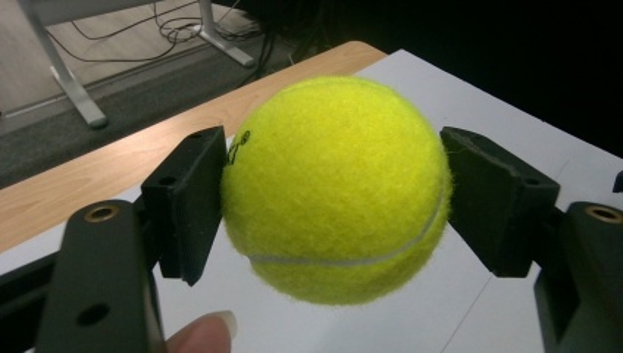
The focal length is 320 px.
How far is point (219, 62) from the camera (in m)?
1.70
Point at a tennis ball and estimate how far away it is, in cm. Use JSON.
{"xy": [335, 187], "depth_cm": 7.9}
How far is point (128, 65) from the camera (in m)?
1.60
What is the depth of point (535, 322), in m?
0.26
